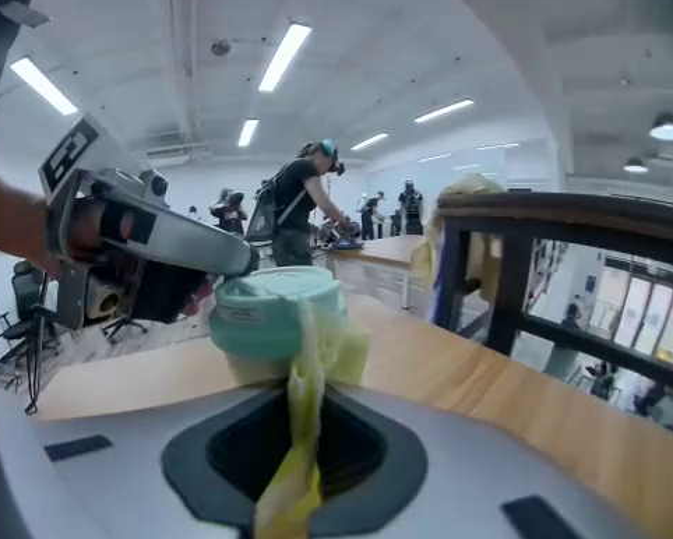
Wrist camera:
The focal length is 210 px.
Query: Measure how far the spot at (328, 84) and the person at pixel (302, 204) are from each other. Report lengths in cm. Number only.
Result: 398.0
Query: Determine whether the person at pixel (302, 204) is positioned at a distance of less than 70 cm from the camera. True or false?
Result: False.
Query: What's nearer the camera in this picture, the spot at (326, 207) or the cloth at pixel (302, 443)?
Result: cloth at pixel (302, 443)
